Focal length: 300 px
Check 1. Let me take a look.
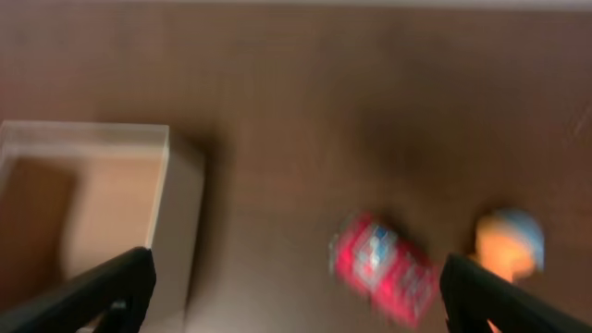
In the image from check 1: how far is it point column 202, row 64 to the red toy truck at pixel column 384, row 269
356 mm.

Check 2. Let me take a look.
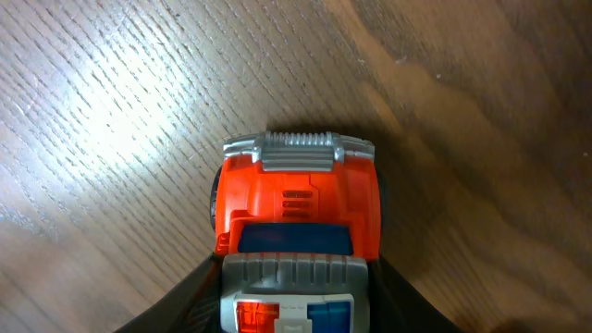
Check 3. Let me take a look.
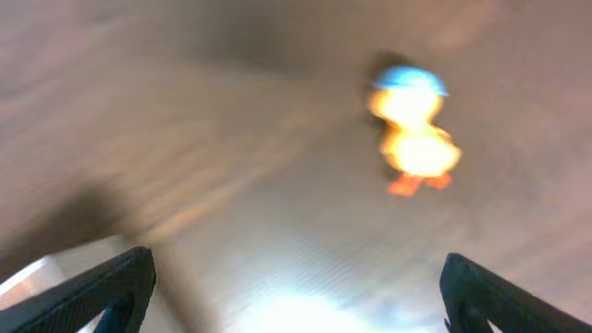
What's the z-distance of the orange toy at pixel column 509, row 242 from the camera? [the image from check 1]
286 mm.

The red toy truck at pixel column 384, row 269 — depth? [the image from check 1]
280 mm.

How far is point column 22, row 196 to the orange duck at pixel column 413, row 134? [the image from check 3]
422 mm.

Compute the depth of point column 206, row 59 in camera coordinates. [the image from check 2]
123 mm.

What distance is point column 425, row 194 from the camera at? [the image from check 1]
346 mm.

